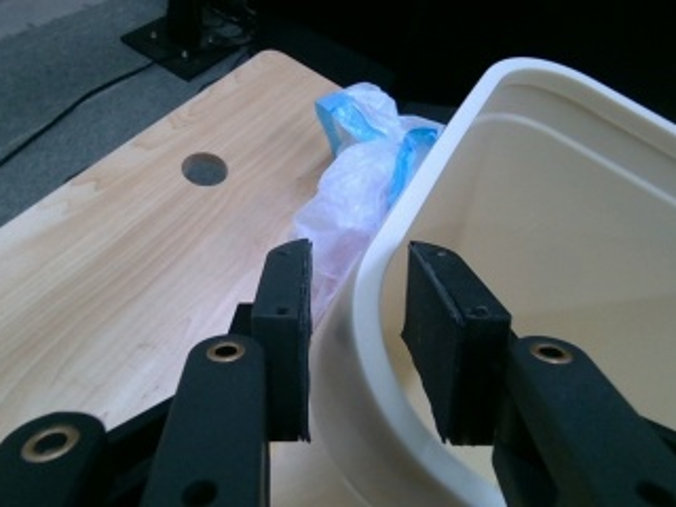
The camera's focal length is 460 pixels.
Question: Quick one: depth of the surface at x=453, y=423, in cm? Digits only.
Answer: 8.1

Question: closer one? the surface at x=47, y=134 / the surface at x=157, y=45
Answer: surface at x=47, y=134

Question: distance the surface at x=47, y=134 and the surface at x=453, y=423
Use cm. Digits only.
Answer: 149.2

Question: depth from camera for the surface at x=303, y=235
Use cm. Digits only.
Answer: 37.9

